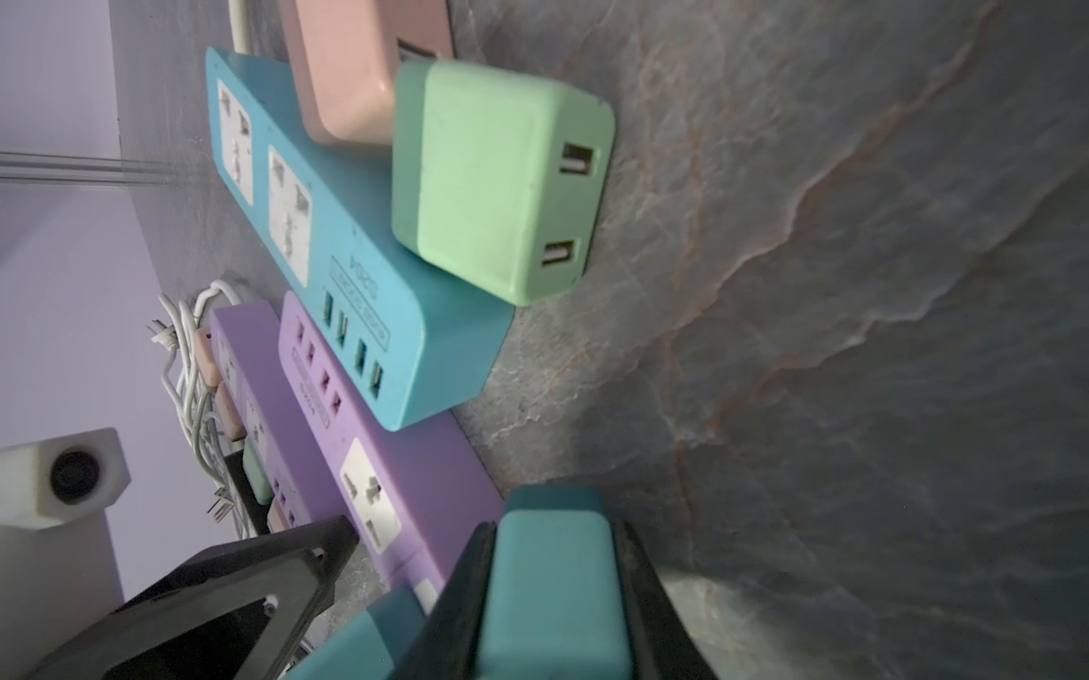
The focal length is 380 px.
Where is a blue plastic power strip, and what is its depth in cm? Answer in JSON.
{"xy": [414, 329], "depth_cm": 9.4}
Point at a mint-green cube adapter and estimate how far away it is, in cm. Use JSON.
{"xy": [501, 137], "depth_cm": 7.0}
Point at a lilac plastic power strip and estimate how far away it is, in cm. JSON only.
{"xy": [414, 483], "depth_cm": 12.4}
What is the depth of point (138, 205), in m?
0.595
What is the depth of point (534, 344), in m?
0.112
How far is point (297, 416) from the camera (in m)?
0.221
